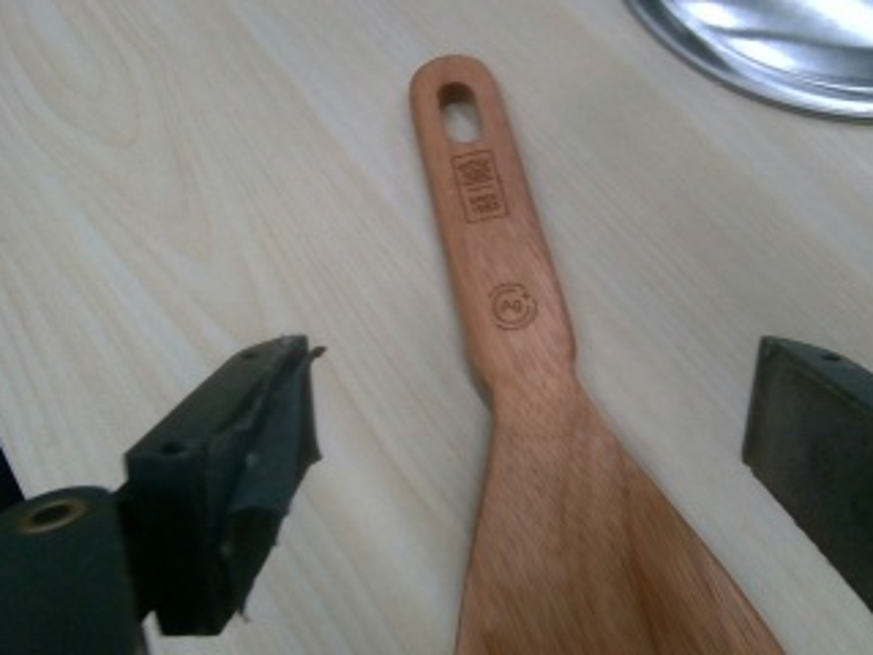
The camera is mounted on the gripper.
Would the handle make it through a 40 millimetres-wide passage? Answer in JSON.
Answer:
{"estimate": true}
